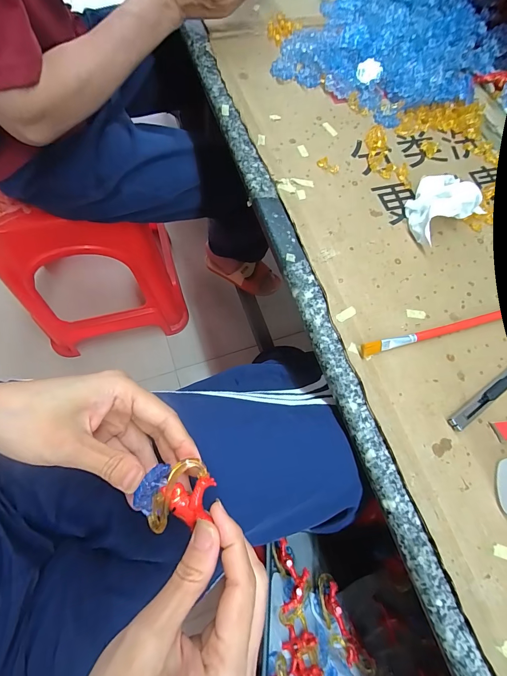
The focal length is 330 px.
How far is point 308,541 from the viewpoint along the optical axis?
1.463 ft

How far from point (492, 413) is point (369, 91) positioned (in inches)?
14.95

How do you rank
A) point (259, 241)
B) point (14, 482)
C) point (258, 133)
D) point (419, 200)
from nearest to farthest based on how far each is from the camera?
point (14, 482) < point (419, 200) < point (258, 133) < point (259, 241)

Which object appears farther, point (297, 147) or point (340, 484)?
point (297, 147)

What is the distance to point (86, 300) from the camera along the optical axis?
110.7 centimetres

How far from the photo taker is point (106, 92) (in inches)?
15.07

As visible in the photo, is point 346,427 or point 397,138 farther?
point 397,138

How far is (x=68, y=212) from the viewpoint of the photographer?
0.552 metres

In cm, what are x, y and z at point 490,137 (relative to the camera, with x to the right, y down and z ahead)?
(28.0, -23.6, 38.7)

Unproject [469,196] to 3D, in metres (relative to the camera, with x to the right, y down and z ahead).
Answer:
(0.203, -0.133, 0.308)

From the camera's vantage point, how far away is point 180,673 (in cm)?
15.1

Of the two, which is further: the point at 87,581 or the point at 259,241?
the point at 259,241

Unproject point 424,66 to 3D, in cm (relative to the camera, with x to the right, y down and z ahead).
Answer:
(19.1, -30.4, 36.7)

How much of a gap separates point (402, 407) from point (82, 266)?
42.00 inches

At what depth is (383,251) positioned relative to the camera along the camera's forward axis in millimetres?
316

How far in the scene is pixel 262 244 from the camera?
0.818 meters

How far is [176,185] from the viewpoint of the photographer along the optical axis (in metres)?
0.527

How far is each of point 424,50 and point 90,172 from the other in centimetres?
45.7

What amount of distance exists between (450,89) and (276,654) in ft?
2.287

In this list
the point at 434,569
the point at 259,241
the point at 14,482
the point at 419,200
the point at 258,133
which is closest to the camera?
the point at 434,569

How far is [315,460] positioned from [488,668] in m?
0.163

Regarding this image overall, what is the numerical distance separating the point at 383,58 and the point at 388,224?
8.91 inches

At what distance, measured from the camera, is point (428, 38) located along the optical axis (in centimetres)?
37.9
